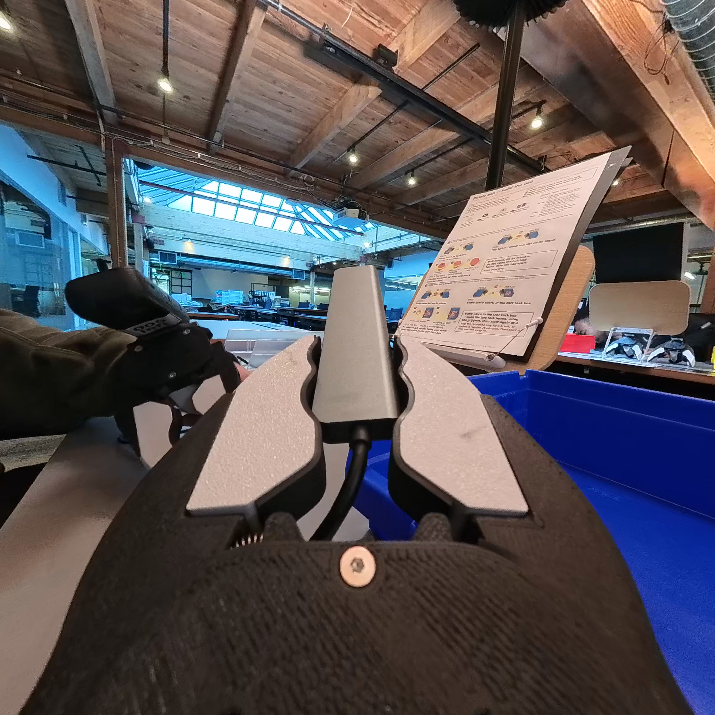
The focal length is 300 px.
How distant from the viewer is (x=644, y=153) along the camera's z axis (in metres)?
2.87

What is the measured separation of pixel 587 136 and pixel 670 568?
5.33 m

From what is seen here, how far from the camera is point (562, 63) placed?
1.89 metres

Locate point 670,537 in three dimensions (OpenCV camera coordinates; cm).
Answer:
(24.4, 14.1, 23.5)

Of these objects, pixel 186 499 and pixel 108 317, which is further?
pixel 108 317

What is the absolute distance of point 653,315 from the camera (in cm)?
129.8

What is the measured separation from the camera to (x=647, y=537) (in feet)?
0.76

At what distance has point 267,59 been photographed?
125.21 inches

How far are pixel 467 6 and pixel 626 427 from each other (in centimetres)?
141.0

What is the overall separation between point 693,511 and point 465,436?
0.35 metres

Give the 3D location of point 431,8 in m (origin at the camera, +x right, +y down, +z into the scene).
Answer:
(0.607, -2.885, 2.476)

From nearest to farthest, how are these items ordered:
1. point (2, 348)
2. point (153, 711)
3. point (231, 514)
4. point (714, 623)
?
point (153, 711), point (231, 514), point (714, 623), point (2, 348)

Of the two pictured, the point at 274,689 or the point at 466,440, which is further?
the point at 466,440

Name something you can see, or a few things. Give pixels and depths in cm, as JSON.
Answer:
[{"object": "grey metal hub", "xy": [355, 348], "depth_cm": 11.8}]

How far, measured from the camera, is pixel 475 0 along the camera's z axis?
0.97m

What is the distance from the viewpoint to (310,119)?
13.475 ft

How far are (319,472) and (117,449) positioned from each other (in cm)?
34.0

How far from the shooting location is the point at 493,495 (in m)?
0.07
